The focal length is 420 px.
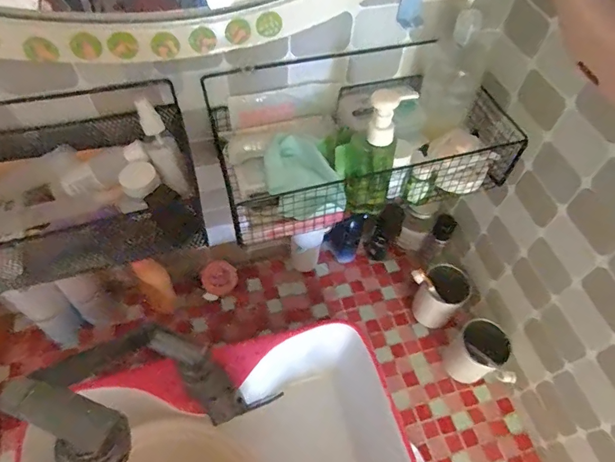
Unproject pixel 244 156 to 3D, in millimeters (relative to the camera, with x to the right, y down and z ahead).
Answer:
(-80, -95, 531)

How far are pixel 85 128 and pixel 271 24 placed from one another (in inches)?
9.50

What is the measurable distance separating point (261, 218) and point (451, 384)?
456 millimetres

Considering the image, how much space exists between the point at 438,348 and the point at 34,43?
2.288 feet

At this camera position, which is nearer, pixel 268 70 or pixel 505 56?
pixel 268 70

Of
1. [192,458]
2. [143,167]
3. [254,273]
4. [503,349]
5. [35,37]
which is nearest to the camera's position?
[35,37]

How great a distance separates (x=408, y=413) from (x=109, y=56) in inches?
25.24

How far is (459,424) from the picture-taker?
661 millimetres

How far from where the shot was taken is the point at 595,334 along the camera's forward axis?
1.627 ft

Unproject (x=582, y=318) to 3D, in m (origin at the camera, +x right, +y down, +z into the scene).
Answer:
(0.335, 0.107, 0.509)

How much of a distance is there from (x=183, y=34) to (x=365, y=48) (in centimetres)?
21.6

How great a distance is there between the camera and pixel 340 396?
1.906 ft

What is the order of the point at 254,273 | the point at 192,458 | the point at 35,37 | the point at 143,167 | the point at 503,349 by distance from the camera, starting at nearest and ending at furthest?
the point at 35,37 < the point at 143,167 < the point at 192,458 < the point at 503,349 < the point at 254,273

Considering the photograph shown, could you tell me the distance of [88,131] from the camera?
479mm

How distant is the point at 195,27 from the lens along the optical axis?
40.6 cm

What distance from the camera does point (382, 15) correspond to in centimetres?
48.4

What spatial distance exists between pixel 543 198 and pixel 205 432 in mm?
530

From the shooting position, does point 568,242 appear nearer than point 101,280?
Yes

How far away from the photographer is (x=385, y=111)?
16.79 inches

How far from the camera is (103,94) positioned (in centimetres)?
45.1

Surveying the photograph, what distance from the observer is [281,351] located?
59.2 cm

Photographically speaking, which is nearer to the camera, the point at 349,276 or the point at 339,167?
the point at 339,167

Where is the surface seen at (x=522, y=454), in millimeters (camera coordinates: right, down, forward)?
(333, 347, 648)
